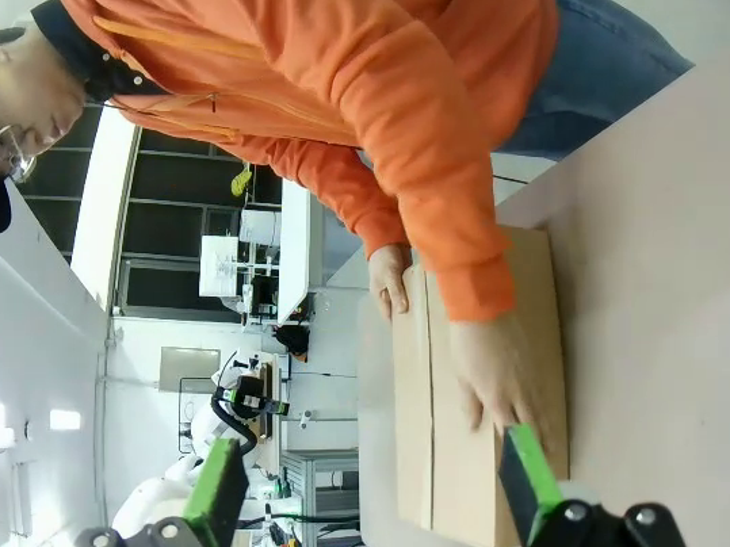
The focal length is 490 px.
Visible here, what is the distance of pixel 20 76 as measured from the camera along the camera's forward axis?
1.501ft

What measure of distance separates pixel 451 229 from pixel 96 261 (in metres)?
5.021

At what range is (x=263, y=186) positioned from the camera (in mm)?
6003

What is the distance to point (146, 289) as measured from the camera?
16.343 ft

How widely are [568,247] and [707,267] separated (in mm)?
187

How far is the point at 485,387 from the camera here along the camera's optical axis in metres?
0.439

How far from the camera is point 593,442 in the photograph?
0.449 meters

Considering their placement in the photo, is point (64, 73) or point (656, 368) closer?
point (656, 368)

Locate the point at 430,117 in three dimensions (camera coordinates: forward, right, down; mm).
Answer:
(394, 54, -130)

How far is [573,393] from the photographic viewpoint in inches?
19.13

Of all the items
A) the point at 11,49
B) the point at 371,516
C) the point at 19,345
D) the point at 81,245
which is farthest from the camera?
the point at 81,245

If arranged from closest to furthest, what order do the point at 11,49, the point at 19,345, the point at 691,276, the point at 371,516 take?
the point at 691,276 → the point at 11,49 → the point at 371,516 → the point at 19,345

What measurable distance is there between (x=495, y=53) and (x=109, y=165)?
524.5cm

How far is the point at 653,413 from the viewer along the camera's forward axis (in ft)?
1.254

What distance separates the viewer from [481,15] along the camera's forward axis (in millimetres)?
516

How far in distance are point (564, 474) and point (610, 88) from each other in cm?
51.9

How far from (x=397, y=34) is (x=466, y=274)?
0.215 m

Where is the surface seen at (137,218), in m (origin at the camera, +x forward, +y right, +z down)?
(5.113, -2.547, -0.641)

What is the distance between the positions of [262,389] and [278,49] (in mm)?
731

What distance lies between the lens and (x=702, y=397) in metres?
0.334

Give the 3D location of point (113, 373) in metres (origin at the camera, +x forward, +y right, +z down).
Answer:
(4.642, -2.650, 1.025)

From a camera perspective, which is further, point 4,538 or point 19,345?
point 19,345

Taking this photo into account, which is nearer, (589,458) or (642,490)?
(642,490)
